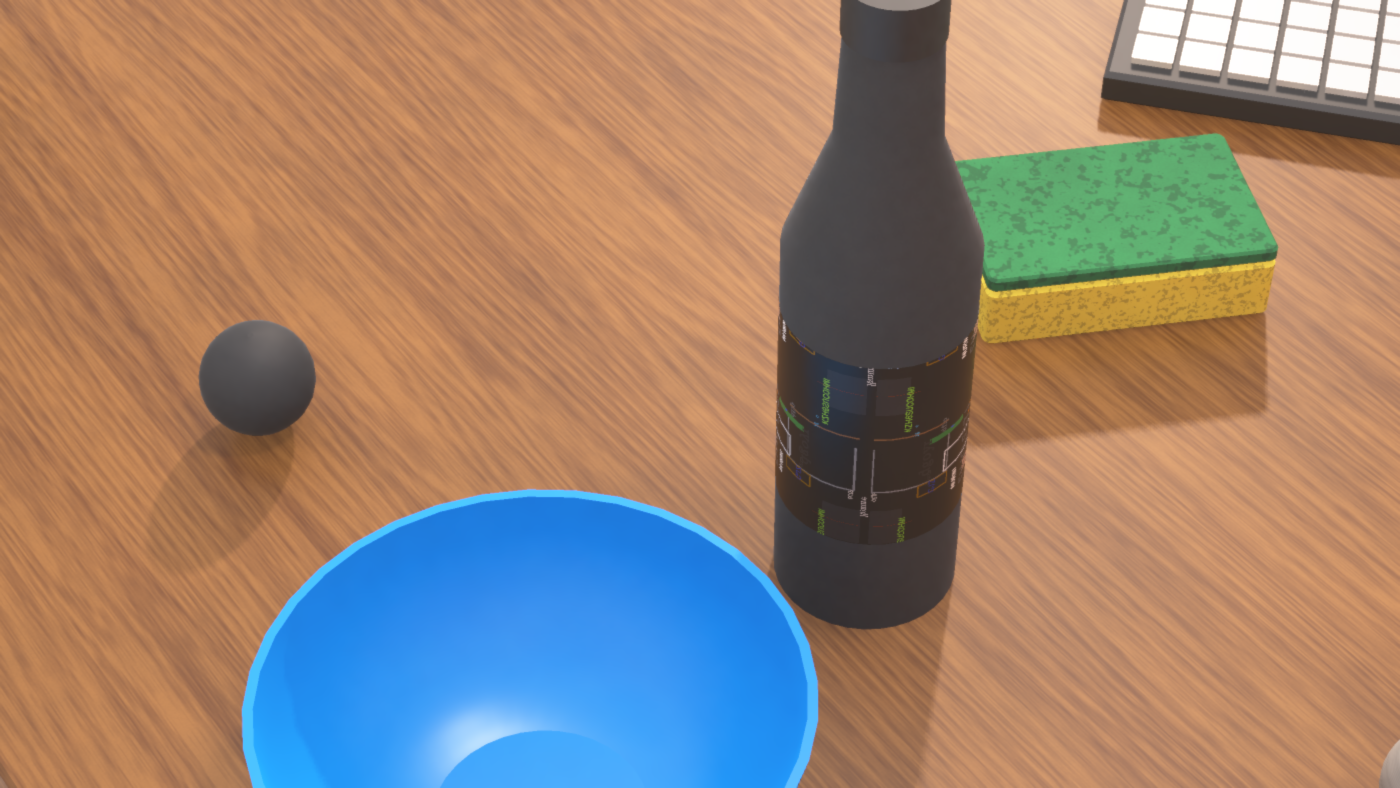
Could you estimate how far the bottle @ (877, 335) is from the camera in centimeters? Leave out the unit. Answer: 75.1
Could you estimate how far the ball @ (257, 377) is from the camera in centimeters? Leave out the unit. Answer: 87.7
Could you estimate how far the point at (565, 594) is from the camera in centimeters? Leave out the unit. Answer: 81.2
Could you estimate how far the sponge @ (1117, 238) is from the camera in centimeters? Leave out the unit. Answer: 93.0
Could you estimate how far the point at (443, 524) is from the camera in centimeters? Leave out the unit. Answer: 79.7
